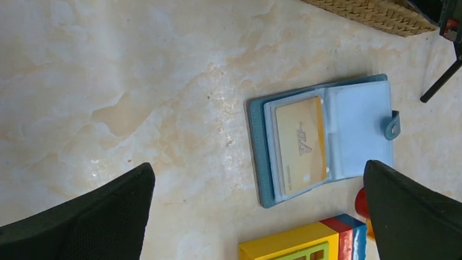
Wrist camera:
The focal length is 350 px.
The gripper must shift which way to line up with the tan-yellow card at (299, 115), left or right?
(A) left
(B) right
B
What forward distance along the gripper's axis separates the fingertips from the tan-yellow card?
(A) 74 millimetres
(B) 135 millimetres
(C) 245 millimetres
B
